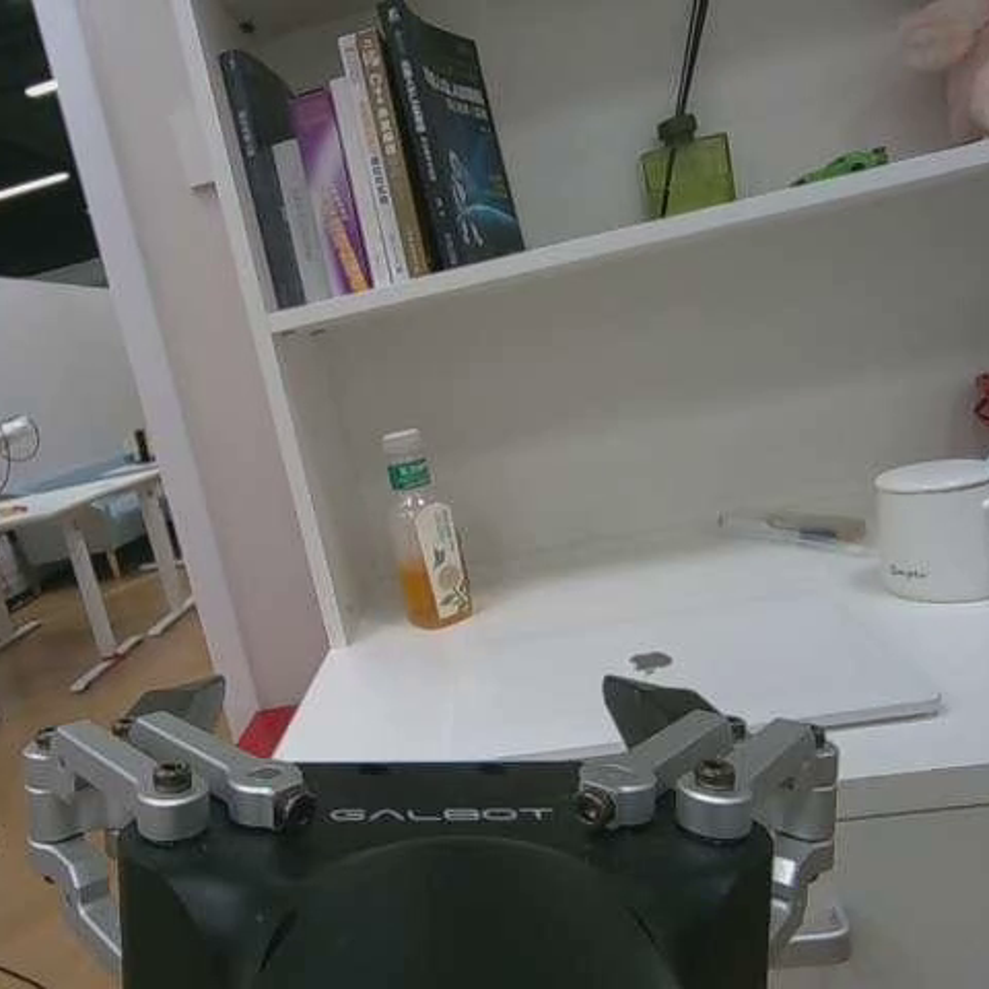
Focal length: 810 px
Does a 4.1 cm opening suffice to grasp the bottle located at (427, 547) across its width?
No
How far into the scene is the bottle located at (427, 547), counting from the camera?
797 mm
